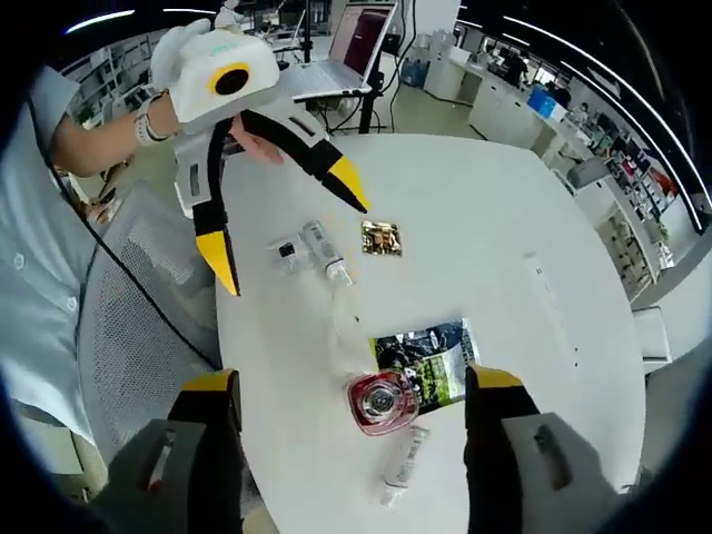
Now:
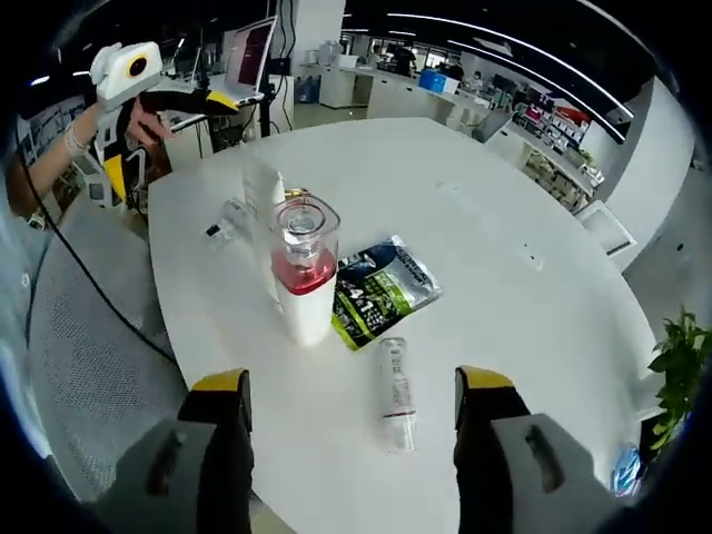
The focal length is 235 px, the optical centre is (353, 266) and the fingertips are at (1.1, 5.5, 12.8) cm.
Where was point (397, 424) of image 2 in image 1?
[389, 491]
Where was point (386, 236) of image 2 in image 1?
[459, 316]
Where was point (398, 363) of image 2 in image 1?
[415, 450]
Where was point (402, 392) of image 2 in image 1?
[406, 471]
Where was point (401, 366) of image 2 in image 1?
[415, 453]
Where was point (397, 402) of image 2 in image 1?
[399, 477]
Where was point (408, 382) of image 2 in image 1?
[415, 466]
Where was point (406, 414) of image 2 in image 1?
[400, 487]
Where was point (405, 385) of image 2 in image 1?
[411, 468]
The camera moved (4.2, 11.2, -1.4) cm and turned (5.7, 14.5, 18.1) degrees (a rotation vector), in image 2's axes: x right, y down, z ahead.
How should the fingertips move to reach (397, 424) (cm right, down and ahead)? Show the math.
In image 1: (389, 491)
Lens distortion: too large to triangulate
Depth ≈ 17.7 cm
Right of the camera ≈ 4.0 cm
Down from the camera ≈ 14.4 cm
From the fingertips = (right, down, depth) - fingertips = (4.0, 14.4, 17.7) - (1.1, 5.5, 12.8) = (2.9, 8.9, 4.9) cm
Between the fingers? no
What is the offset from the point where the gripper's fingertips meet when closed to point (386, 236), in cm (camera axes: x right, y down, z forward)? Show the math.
In image 1: (459, 316)
Lens distortion: small
With the camera's turn undone = (459, 316) rotated by (-5.7, -14.5, -18.1) degrees = (408, 311)
Disparity in y = 311 - 236 = 75 px
Pixels from centre = 311 - 266 = 45 px
Depth = (focal length × move down - pixels from centre × move ahead) / disparity = (235 × 11.2 - 45 × (-1.4)) / 75 = (2632 - (-63)) / 75 = 2695 / 75 = 35.9 cm
Right of the camera = (x - centre x) × depth / focal length = (386 - 353) × 35.9 / 235 = 5.0 cm
Down from the camera = (y - centre y) × depth / focal length = (236 - 266) × 35.9 / 235 = -4.6 cm
From the fingertips = (right, down, depth) - fingertips = (5.0, -4.6, 35.9) - (1.1, 5.5, 12.8) = (3.9, -10.1, 23.1) cm
Between the fingers? no
